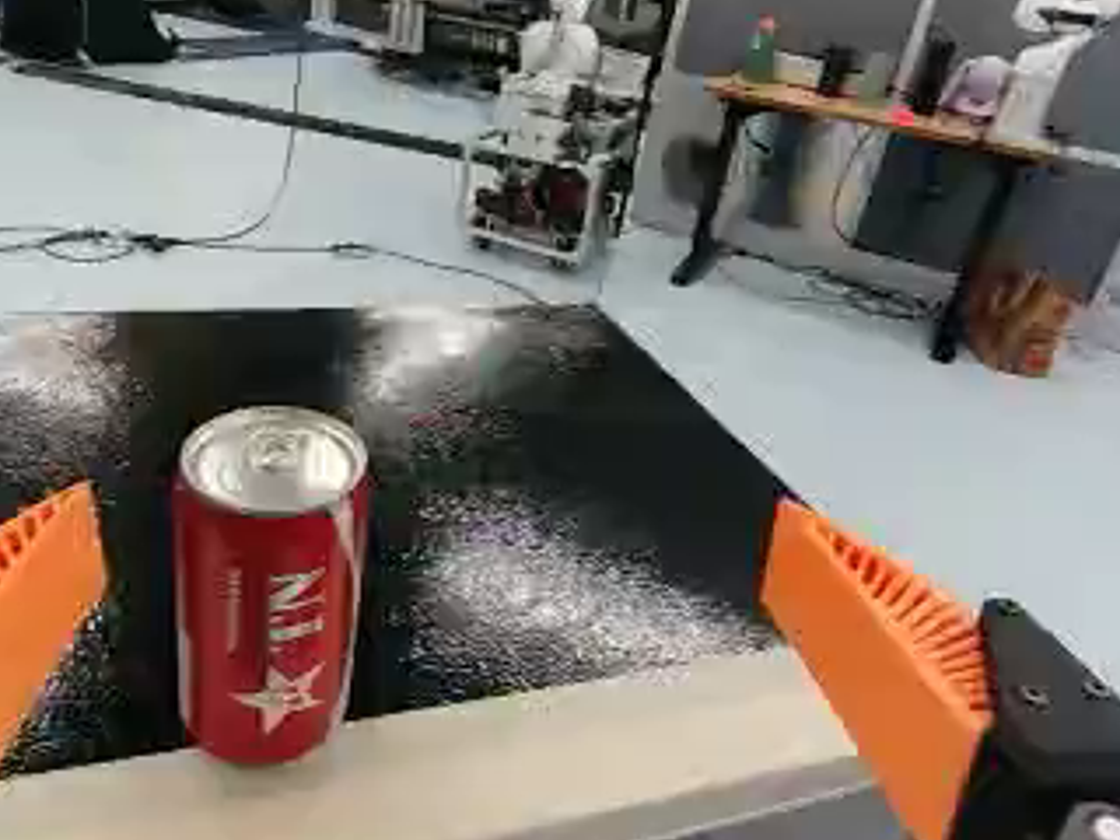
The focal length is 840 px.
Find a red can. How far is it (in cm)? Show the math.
Location: (274, 477)
Endpoints: (176, 584), (358, 584)
Apparent size = 358 - 176 = 182 px
Actual size ≈ 6.1 cm
Depth = focal length × actual size / apparent size = 840 × 6.1 / 182 = 28.2 cm
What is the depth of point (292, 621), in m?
0.277
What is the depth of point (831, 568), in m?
0.156
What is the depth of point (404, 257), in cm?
297.2
